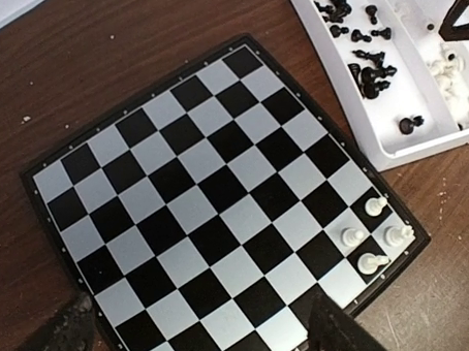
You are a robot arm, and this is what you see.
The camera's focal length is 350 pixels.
[request] How far do I need to slide sideways to line up with the white pawn located at [369, 262]? Roughly is fine.
[reply] Right by 136 mm
[request] How far apart sideways are the gripper tips and the board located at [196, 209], and in what direction? Roughly is fine.
[reply] Left by 5 mm
[request] Going 91 mm along the direction the fingers point: short of the board still?
[reply] Yes
[request] How much more forward travel do the fingers need to be level with the white pawn located at [369, 262]? Roughly is fine.
[reply] Approx. 120 mm
